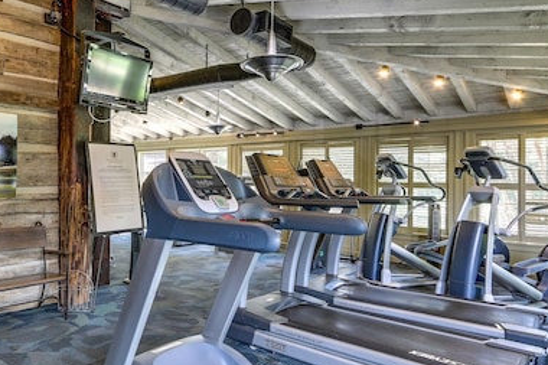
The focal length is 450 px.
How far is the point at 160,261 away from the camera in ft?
7.66

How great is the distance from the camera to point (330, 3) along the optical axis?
4.59 metres

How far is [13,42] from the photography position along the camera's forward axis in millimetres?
4094

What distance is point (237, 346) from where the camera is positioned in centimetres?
380

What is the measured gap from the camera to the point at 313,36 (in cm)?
539

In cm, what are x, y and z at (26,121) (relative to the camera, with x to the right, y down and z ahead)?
(-251, -61, 423)

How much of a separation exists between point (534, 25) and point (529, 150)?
4.07m

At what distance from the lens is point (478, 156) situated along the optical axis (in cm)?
532

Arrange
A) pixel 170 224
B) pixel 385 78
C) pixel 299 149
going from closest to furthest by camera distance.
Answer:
pixel 170 224 → pixel 385 78 → pixel 299 149

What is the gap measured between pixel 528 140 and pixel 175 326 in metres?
6.50

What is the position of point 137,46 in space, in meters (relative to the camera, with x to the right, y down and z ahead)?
(-1.55, -1.54, 4.92)

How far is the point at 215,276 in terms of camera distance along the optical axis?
6565 mm

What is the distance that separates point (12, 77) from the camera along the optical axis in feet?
13.5

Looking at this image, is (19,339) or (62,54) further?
(62,54)

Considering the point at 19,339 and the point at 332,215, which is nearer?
the point at 332,215

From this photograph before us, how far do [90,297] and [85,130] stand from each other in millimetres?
1799

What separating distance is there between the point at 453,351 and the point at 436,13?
2.89 metres

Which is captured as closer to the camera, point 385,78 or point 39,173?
point 39,173

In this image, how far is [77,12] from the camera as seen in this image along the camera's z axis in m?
4.48

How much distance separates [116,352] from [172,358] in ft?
1.28

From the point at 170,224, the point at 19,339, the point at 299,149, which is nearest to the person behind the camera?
the point at 170,224

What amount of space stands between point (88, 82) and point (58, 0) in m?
1.00

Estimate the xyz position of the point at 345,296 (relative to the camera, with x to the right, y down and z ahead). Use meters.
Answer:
(0.67, 1.11, 4.62)
